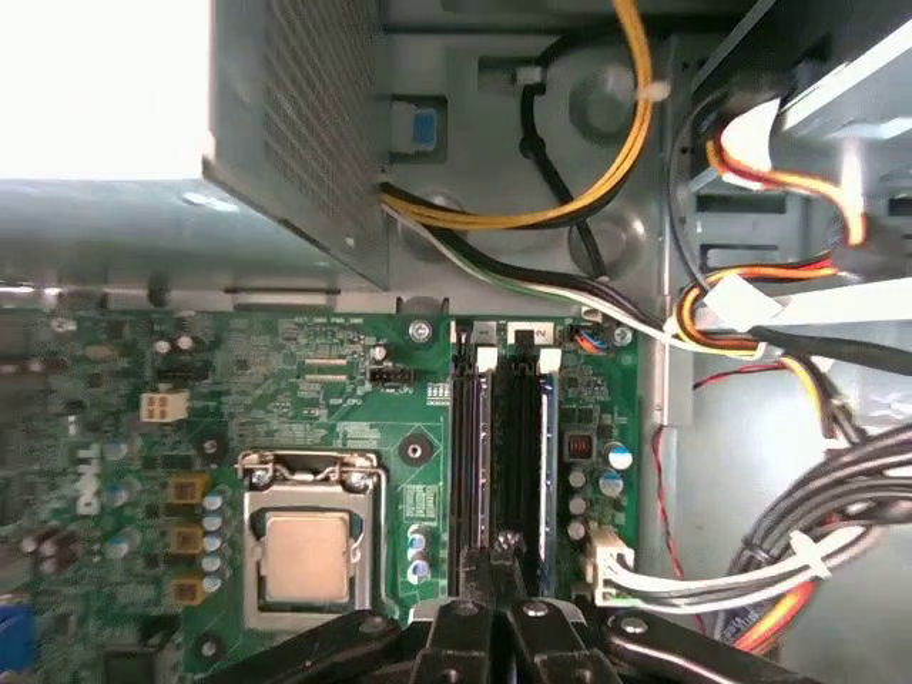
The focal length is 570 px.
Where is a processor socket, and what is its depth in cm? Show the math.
Location: (308, 549)
Edge pixels: (306, 512), (306, 603)
Apparent size = 603 - 512 = 91 px
Actual size ≈ 3.3 cm
Depth = focal length · actual size / apparent size = 570 · 3.3 / 91 = 20.7 cm
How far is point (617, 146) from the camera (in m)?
0.214
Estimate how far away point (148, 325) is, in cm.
20.8
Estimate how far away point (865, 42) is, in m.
0.116
